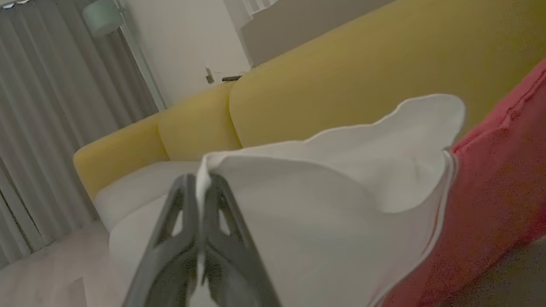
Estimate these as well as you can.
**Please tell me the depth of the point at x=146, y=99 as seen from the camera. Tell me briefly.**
Somewhere near 3.46 m.

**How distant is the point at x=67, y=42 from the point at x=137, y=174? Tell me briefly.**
Somewhere around 1.72 m.

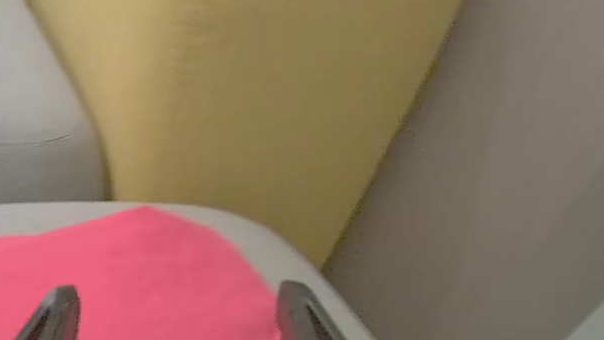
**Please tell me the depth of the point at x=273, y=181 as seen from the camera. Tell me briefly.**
Somewhere near 0.55 m.

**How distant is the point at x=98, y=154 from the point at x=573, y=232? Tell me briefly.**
Somewhere around 0.50 m.

